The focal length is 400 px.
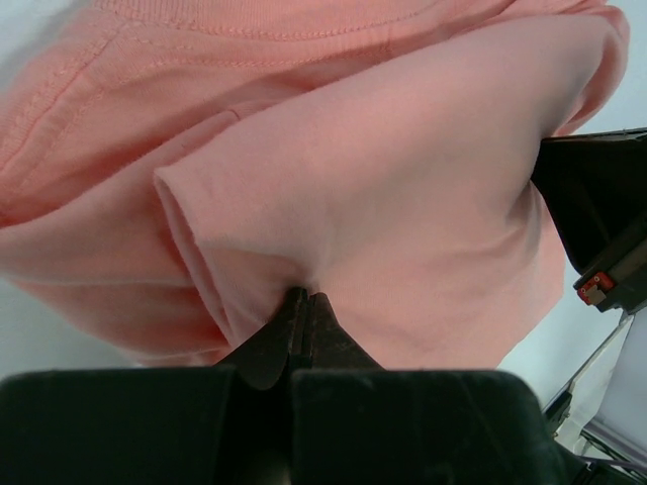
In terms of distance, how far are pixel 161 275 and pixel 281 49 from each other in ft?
0.25

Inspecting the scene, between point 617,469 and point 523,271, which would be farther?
point 617,469

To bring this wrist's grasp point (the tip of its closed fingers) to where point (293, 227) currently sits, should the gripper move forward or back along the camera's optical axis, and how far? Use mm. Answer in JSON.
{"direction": "back", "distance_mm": 34}

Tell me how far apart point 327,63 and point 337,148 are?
32mm

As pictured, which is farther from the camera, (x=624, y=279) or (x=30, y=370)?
(x=624, y=279)

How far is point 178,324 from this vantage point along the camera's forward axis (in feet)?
0.43

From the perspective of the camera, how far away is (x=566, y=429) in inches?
26.34

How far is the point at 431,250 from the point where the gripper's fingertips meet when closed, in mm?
62

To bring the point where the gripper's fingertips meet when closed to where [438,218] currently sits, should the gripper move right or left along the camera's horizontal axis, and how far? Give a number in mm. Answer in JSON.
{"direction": "right", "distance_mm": 55}

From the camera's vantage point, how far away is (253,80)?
11.6 cm

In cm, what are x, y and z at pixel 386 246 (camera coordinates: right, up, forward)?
(2.5, 0.1, 16.2)

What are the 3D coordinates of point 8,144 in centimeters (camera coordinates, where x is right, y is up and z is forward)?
(-7.0, 2.3, 8.7)

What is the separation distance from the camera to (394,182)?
0.14m

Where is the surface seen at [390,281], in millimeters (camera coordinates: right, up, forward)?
(28, -14, 171)

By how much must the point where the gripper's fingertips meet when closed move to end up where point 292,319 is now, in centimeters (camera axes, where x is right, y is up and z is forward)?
(-0.3, -0.3, -4.5)

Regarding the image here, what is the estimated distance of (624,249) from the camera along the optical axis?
0.484ft

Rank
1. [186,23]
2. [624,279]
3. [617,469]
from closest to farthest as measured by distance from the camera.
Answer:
[186,23] < [624,279] < [617,469]

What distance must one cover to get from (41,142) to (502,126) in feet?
0.51

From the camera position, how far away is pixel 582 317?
1.531 feet

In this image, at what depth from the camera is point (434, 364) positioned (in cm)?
20.4

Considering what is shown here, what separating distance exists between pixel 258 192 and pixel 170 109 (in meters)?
0.03

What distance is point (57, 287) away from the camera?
103 mm

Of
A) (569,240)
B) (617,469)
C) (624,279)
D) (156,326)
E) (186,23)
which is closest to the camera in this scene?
(186,23)

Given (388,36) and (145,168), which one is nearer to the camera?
(145,168)

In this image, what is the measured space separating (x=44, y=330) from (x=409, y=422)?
0.12 metres

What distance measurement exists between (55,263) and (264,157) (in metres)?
0.06

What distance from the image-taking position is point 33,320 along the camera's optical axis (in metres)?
0.11
